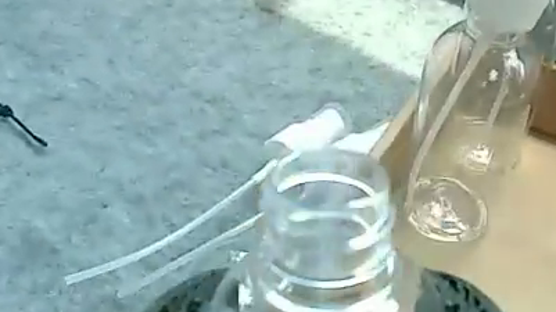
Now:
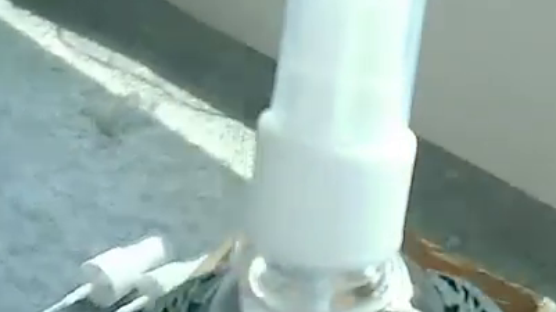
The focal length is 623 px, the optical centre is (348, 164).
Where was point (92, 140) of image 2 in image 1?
[254, 20]
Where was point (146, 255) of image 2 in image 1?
[325, 128]
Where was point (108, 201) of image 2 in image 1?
[280, 79]
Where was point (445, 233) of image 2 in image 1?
out of view
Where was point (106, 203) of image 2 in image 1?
[277, 80]
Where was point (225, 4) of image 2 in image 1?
out of view
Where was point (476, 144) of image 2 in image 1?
out of view
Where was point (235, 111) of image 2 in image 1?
out of view
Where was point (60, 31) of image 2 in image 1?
out of view
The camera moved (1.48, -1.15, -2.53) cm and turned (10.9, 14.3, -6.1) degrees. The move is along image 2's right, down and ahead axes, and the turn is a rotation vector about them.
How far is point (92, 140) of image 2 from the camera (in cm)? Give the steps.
Match in image 1: (254, 20)
Lens distortion: small
With the camera's turn undone = (254, 20) rotated by (-10.9, -14.3, 6.1) degrees = (101, 118)
Disparity in y = 118 - 140 = -22 px
Pixels from centre = 118 - 164 = -46 px
Depth = (focal length * move down - pixels from centre * move ahead) / disparity = (623 * (-1.15) - (-46) * (-2.53)) / (-22) = (-716.45 - 116.38) / (-22) = -832.83 / (-22) = 37.9 cm
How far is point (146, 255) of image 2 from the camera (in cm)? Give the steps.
Match in image 1: (325, 128)
Lens distortion: small
With the camera's turn undone = (325, 128) rotated by (-10.9, -14.3, 6.1) degrees = (161, 237)
Disparity in y = 237 - 255 = -18 px
Pixels from centre = 237 - 164 = 73 px
Depth = (focal length * move down - pixels from centre * move ahead) / disparity = (623 * (-1.15) - 73 * (-2.53)) / (-18) = (-716.45 - (-184.69)) / (-18) = -531.76 / (-18) = 29.5 cm
